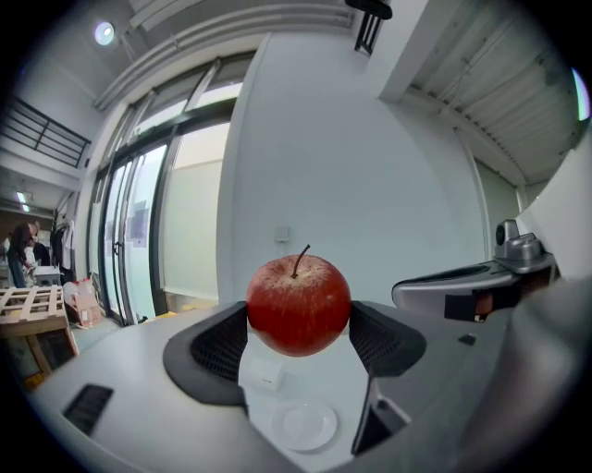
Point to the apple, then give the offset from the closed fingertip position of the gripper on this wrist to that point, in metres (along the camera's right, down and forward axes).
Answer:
[299,304], offset (-0.007, -0.005, -0.019)

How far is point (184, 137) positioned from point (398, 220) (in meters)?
2.201

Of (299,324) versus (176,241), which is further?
(176,241)

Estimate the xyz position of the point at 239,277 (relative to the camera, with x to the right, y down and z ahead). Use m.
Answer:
(-0.311, 0.227, 0.697)

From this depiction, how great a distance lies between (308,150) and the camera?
747mm

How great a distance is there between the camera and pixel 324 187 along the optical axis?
72.9 cm

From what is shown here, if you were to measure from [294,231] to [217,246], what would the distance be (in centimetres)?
42.4

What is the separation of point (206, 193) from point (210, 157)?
0.382m

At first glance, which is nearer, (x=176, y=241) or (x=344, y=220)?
(x=344, y=220)

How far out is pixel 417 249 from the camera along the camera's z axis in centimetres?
69.5

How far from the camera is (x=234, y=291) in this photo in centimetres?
68.9

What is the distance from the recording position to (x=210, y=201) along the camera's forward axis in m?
1.063

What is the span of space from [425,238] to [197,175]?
1.887 metres

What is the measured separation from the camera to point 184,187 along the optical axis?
108.5 centimetres

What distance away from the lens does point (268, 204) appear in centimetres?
72.6

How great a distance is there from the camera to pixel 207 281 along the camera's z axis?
1012 millimetres

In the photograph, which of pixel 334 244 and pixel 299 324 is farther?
pixel 334 244

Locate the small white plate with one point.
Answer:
[304,426]

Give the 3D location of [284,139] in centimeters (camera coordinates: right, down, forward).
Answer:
(-7.9, -59.3, 75.5)
